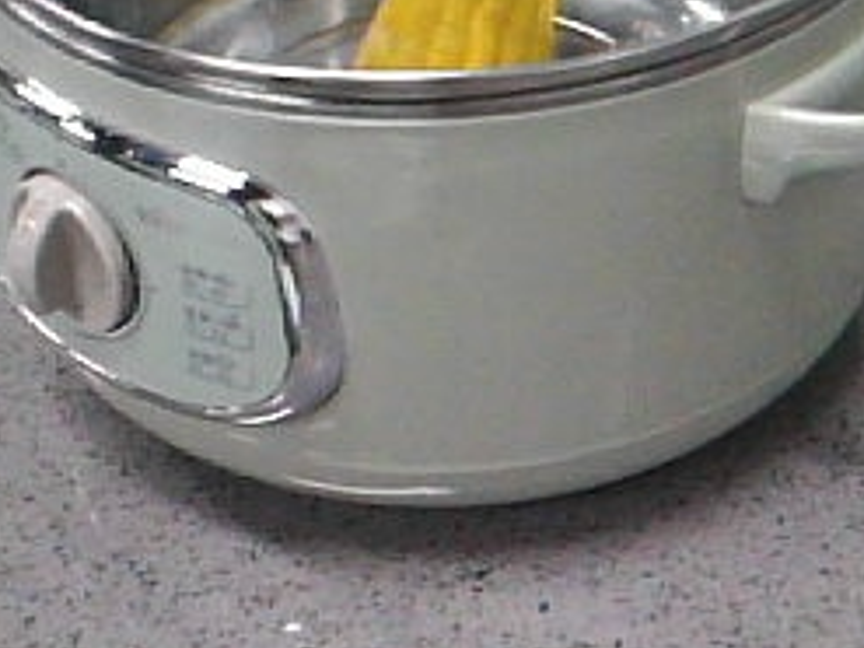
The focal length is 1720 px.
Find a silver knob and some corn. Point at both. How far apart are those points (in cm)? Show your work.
Silver knob: pixel (64, 257), depth ≈ 38.2 cm
Corn: pixel (470, 1), depth ≈ 44.7 cm
Difference across the image ≈ 11.3 cm
Depth difference = 44.7 - 38.2 = 6.5 cm
Total distance = √(difference across the image² + depth difference²) = √(11.3² + 6.5²) = 13.0 cm
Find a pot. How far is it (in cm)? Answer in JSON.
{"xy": [438, 288], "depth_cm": 36.3}
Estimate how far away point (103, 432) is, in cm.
46.3
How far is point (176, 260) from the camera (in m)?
0.37
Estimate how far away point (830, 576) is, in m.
0.42
